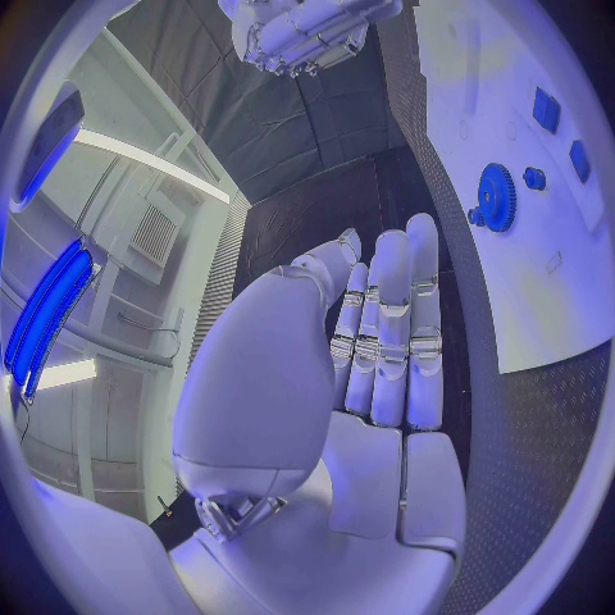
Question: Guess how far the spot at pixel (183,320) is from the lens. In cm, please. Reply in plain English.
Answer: The depth of the spot at pixel (183,320) is 137.4 cm.

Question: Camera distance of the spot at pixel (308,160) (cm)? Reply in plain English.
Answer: The spot at pixel (308,160) lies at roughly 107.4 cm from the camera.

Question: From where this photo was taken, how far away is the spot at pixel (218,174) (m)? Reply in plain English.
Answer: From where the picture was taken, the spot at pixel (218,174) is about 1.979 m away.

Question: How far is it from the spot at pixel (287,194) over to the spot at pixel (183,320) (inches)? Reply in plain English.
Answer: From the spot at pixel (287,194) to the spot at pixel (183,320) it is 51.1 in.

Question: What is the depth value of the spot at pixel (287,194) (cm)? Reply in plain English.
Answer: From the viewpoint of this photo, the spot at pixel (287,194) is 114.3 cm away.

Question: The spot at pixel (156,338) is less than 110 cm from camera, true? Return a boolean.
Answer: false

